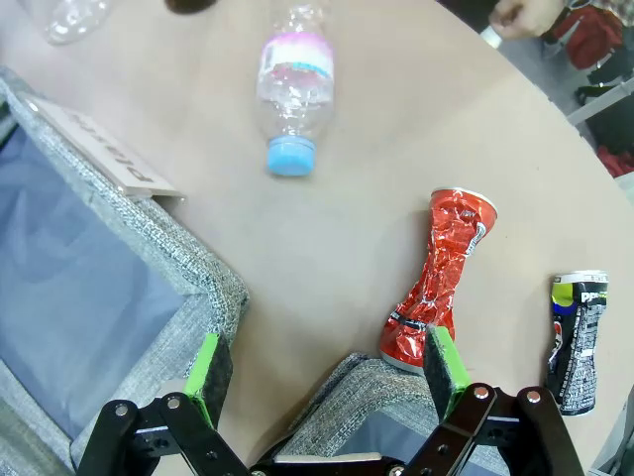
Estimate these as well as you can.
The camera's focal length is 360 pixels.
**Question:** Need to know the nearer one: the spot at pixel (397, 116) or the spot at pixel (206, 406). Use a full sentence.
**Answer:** Comparing the spot at pixel (397, 116) with the spot at pixel (206, 406), the nearer to the camera is the spot at pixel (206, 406).

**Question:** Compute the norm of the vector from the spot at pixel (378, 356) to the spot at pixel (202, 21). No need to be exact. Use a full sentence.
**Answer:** The straight-line distance between the spot at pixel (378, 356) and the spot at pixel (202, 21) is 13 inches.

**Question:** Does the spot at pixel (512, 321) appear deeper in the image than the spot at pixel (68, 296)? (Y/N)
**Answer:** Y

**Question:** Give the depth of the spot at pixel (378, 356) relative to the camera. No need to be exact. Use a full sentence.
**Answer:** The distance between the lens and the spot at pixel (378, 356) is 10 inches.

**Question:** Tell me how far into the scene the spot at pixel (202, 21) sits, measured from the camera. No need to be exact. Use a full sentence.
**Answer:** Along the camera's viewing axis, the spot at pixel (202, 21) is 11 inches out.

